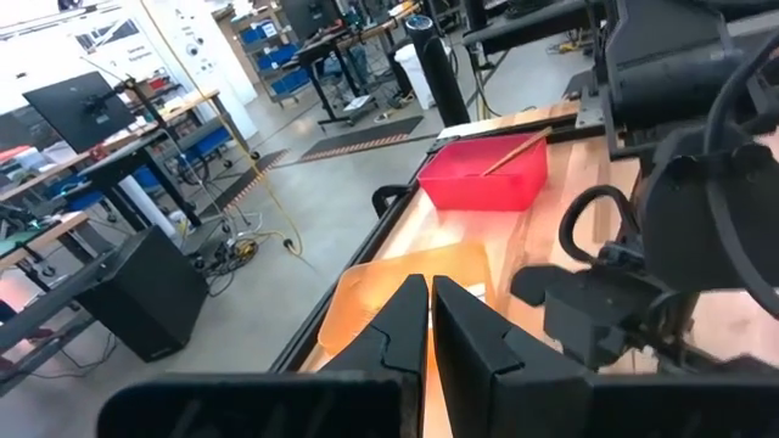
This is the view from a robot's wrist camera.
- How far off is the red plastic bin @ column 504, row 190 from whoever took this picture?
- 0.567 metres
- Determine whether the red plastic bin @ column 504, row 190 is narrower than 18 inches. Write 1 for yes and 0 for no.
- 1
